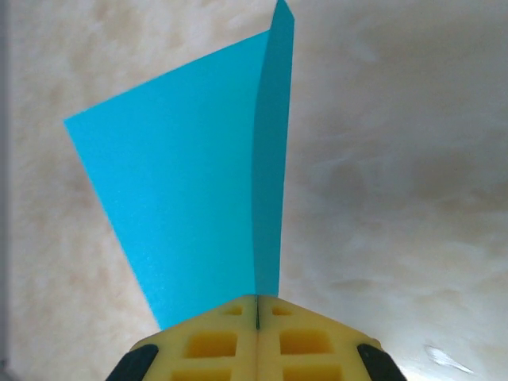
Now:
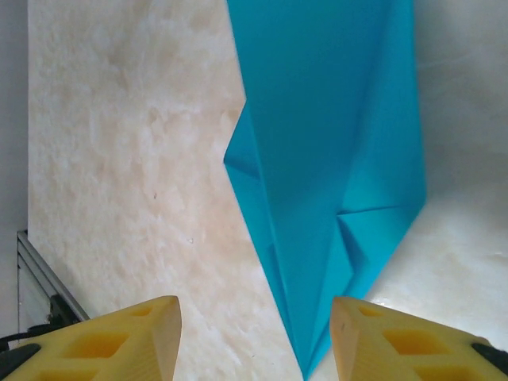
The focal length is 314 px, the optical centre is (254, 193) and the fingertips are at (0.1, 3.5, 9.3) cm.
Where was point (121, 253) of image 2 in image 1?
[96, 356]
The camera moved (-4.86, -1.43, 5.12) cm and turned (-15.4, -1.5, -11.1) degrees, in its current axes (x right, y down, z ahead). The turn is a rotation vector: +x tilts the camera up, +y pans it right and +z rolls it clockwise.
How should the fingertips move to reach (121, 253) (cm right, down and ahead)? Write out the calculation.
Match in image 1: (96, 356)
Lens distortion: small, but there's too little parallax to triangulate reliably
Estimated depth ≈ 32.0 cm
Right of the camera = (x − centre x) × depth ÷ focal length = (121 − 254) × 32.0 ÷ 314 = -13.6 cm
Down from the camera = (y − centre y) × depth ÷ focal length = (253 − 193) × 32.0 ÷ 314 = 6.1 cm
From the fingertips = (right, down, depth) − fingertips = (-13.6, 6.1, 32.0) − (0.1, 3.5, 9.3) = (-13.7, 2.6, 22.7) cm
Would the fingertips close on that exact spot? no
